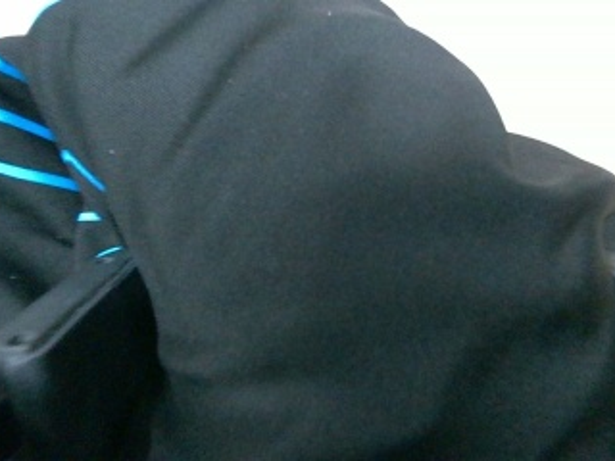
Please tell me the depth of the surface at [172, 302] as seen from the camera. No need to be exact. Say it as you would aloud. -> eight centimetres
Which sits in front relative to the camera, the surface at [73, 104] or the surface at [72, 342]? -> the surface at [72, 342]
Give me the depth of the black cloth at [327, 241]. No need to be exact. Say it as you would aloud. -> seven centimetres
